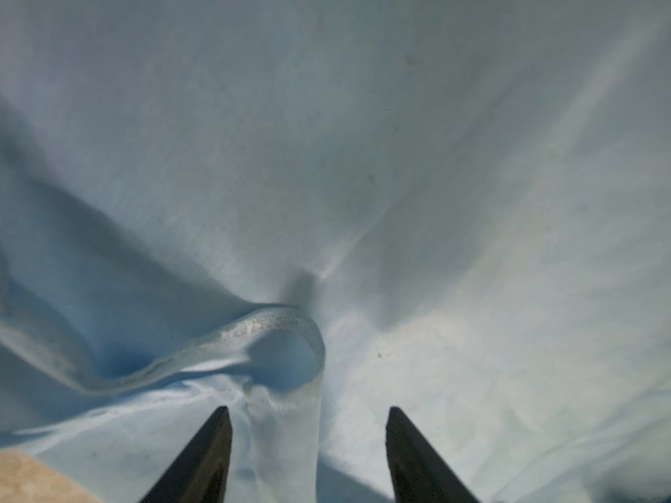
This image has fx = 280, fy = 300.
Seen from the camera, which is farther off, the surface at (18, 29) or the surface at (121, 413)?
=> the surface at (121, 413)
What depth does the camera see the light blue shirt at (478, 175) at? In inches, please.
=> 4.3 inches
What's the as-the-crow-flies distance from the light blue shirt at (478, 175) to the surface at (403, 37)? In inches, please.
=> 2.0 inches
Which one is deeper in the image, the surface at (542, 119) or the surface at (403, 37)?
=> the surface at (542, 119)
